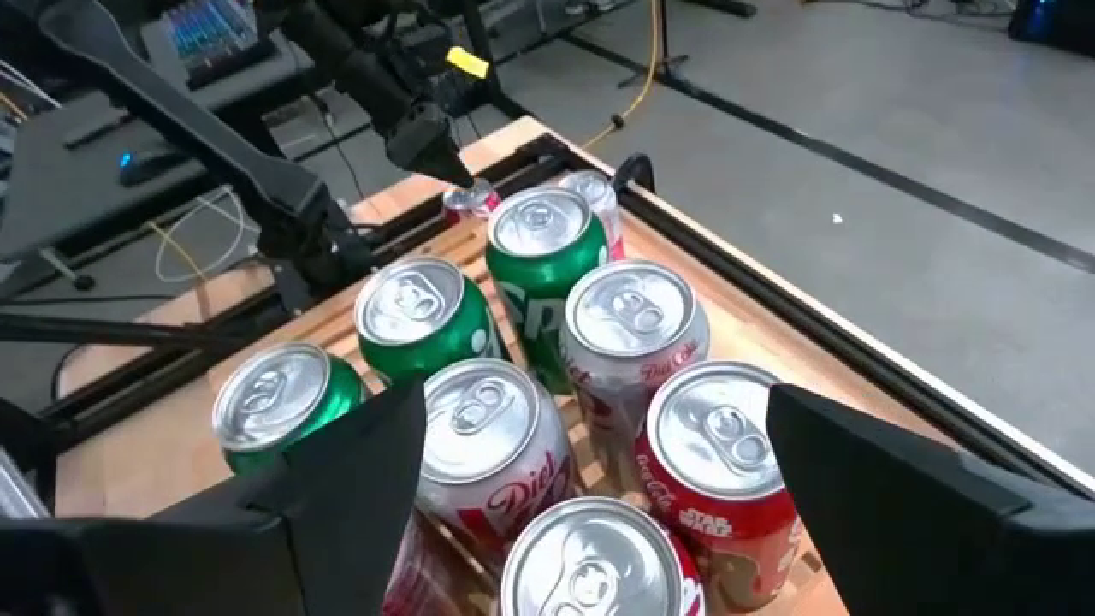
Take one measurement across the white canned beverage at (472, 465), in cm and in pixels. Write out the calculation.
Physical size ≈ 6.2 cm
Edge pixels: (428, 511), (545, 391)
Size in pixels = √((545 − 428)² + (511 − 391)²) = 168 px
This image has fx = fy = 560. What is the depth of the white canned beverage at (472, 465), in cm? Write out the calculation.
Depth = focal length × physical size ÷ size in pixels = 560 × 6.2 ÷ 168 = 20.7 cm
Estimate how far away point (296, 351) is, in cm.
25.0
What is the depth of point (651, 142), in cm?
229.7
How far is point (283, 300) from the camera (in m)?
0.706
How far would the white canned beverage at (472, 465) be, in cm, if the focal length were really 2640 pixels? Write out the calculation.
Depth = focal length × physical size ÷ size in pixels = 2640 × 6.2 ÷ 168 = 97.4 cm
